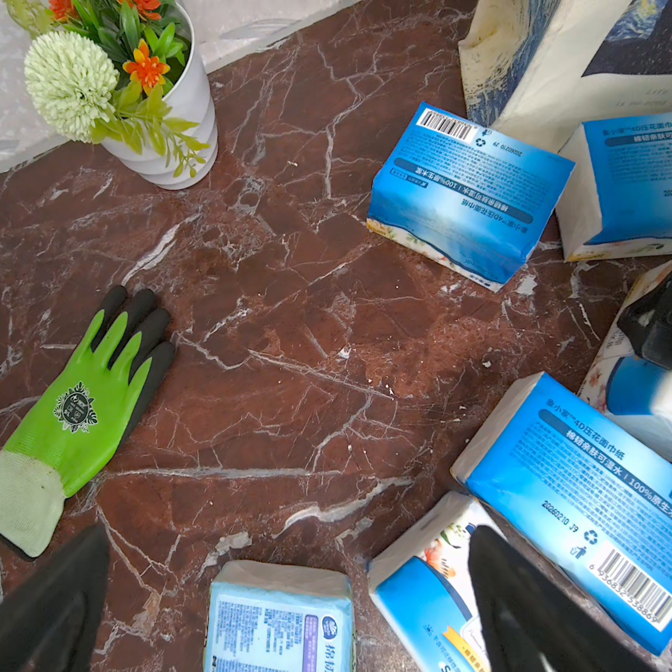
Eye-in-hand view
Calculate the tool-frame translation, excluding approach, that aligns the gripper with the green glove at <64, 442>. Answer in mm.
left 213 millimeters, down 156 millimeters
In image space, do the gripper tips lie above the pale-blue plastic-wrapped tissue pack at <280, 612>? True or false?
true
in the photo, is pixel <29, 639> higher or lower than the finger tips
lower
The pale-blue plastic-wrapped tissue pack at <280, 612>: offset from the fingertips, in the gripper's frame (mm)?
left 7 millimeters, down 184 millimeters, forward 85 millimeters
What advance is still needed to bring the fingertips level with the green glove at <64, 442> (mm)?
210 millimeters
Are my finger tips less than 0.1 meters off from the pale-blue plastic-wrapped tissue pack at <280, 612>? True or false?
false
